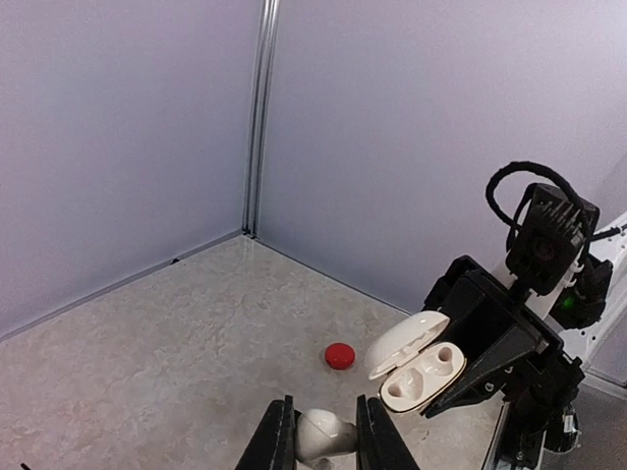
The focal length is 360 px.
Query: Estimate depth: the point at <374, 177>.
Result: 0.742 metres
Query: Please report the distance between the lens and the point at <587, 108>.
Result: 0.456 metres
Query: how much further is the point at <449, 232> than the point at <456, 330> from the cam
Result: 0.477 metres
